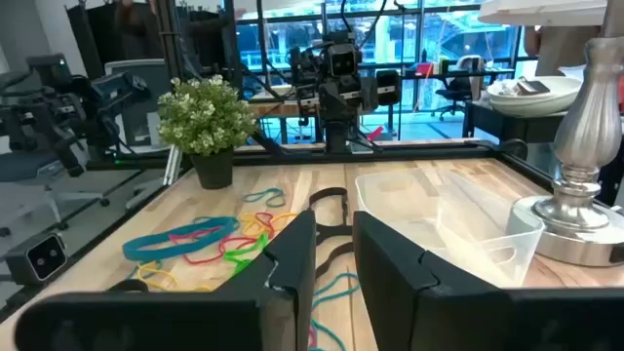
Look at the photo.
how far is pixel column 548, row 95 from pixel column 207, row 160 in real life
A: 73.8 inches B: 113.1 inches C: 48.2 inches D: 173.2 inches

C

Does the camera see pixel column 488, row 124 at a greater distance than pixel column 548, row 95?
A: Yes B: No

A

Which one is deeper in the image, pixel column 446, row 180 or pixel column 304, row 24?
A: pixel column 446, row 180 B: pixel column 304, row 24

B

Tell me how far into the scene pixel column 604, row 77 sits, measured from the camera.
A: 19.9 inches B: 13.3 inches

B

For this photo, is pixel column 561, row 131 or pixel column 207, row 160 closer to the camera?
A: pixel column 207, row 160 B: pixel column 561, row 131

B

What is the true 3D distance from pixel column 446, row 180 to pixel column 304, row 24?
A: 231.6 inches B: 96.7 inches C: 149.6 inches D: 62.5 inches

C

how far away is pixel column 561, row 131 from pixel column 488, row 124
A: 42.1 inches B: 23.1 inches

A

